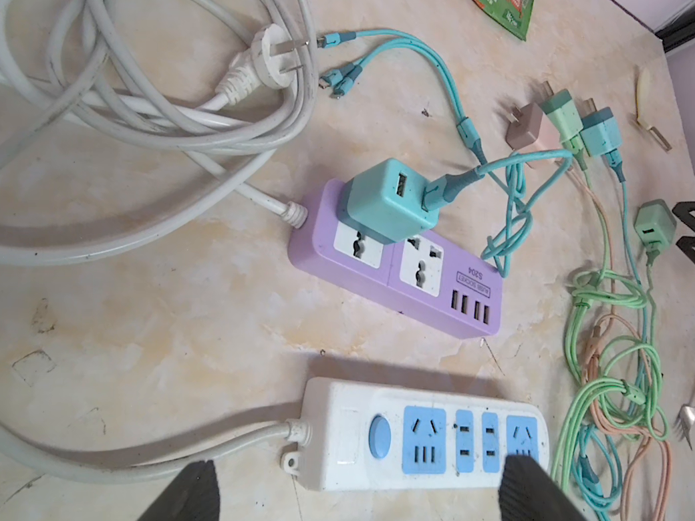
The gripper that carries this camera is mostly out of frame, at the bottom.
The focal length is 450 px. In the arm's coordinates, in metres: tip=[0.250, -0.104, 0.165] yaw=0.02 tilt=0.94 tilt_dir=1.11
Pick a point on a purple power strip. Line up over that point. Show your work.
Purple power strip: pixel (458, 304)
Spot straight below the gripper: (180, 438)
Error right in the image ~ 0.166 m
Error up in the image ~ 0.072 m
Image right, in the arm's axes = (cos(yaw), sin(yaw)) = (cos(0.02), sin(0.02)) = (1.000, 0.020)
Image up, in the arm's axes = (-sin(yaw), cos(yaw)) = (-0.020, 1.000)
Move = error right * image right + error up * image up = 0.166 * (1.000, 0.020) + 0.072 * (-0.020, 1.000) = (0.165, 0.075) m
New position = tip + move = (0.250, -0.104) + (0.165, 0.075) = (0.415, -0.029) m
Length of the move = sqrt(0.165**2 + 0.075**2) = 0.181 m
Already lined up (within 0.02 m)? 0.181 >= 0.02, so no
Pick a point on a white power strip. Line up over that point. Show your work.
White power strip: pixel (391, 437)
Spot straight below the gripper: (180, 438)
Error right in the image ~ 0.109 m
Error up in the image ~ -0.003 m
Image right, in the arm's axes = (cos(yaw), sin(yaw)) = (cos(0.02), sin(0.02)) = (1.000, 0.020)
Image up, in the arm's axes = (-sin(yaw), cos(yaw)) = (-0.020, 1.000)
Move = error right * image right + error up * image up = 0.109 * (1.000, 0.020) + (-0.003) * (-0.020, 1.000) = (0.109, -0.001) m
New position = tip + move = (0.250, -0.104) + (0.109, -0.001) = (0.359, -0.105) m
Length of the move = sqrt(0.109**2 + (-0.001)**2) = 0.109 m
Already lined up (within 0.02 m)? 0.109 >= 0.02, so no
